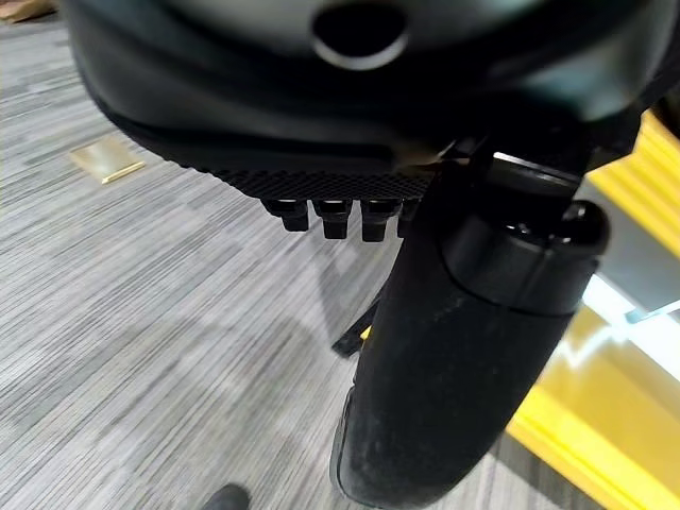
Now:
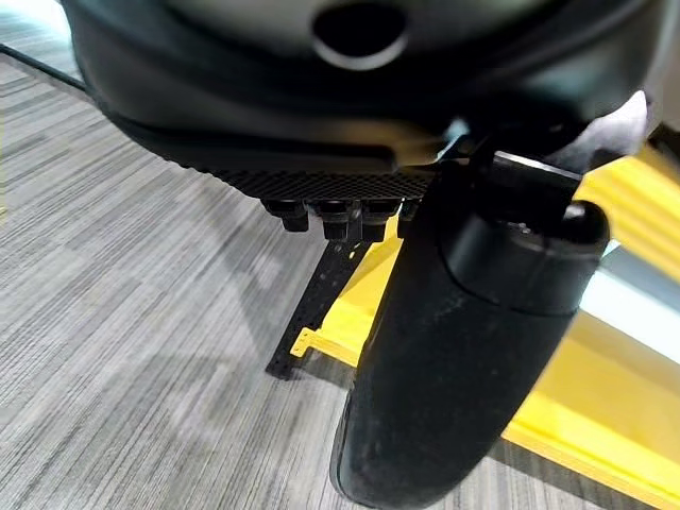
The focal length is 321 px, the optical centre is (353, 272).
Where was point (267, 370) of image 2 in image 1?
[333, 347]
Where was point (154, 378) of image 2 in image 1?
[243, 331]
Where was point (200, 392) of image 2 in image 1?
[276, 352]
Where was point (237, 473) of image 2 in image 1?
[296, 431]
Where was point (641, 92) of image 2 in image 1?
on the gripper
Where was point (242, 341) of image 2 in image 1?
[316, 317]
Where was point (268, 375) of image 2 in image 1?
[333, 352]
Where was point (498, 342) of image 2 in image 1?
on the gripper
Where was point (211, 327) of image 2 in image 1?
[292, 299]
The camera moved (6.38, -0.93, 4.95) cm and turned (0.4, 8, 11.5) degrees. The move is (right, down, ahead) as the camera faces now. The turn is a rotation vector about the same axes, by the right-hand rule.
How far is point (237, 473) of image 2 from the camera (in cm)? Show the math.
In image 1: (296, 431)
Lens distortion: small
With the camera's turn undone = (296, 431) rotated by (-0.4, -8, -11.5) degrees = (283, 451)
Disparity in x = 283 - 237 = 46 px
Pixels from centre = 283 - 353 = -70 px
Depth = (focal length · move right - pixels from centre · move ahead) / disparity = (321 · 6.38 - (-70) · 4.95) / 46 = (2047.98 - (-346.5)) / 46 = 2394.48 / 46 = 52.1 cm
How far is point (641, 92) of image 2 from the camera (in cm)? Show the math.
In image 1: it moves with the camera, so can't triangulate
Estimated depth ≈ 4.9 cm
